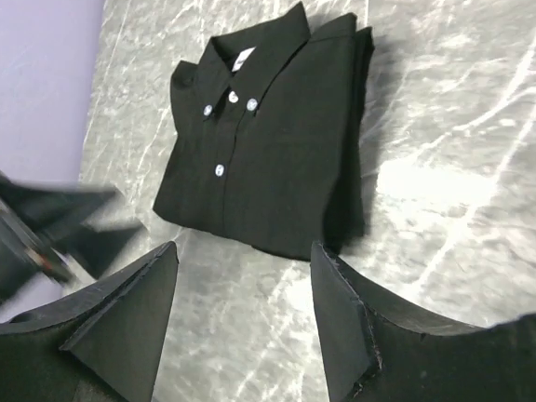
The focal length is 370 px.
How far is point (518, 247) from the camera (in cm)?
24.1
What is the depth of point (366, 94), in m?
0.323
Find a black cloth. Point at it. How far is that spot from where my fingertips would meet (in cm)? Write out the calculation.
Where the fingertips would meet: at (241, 252), depth ~ 14.9 cm
Black cloth: at (262, 174), depth ~ 34.5 cm
Ahead = object depth - fingertip depth = 34.5 - 14.9 = 19.6 cm
Right of the fingertips ~ 1.3 cm
Down from the fingertips ~ -4.9 cm
Straight-line distance = sqrt(ahead**2 + right**2 + down**2) = sqrt(19.6**2 + 1.3**2 + (-4.9)**2) = 20.2 cm
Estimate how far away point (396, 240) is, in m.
0.295
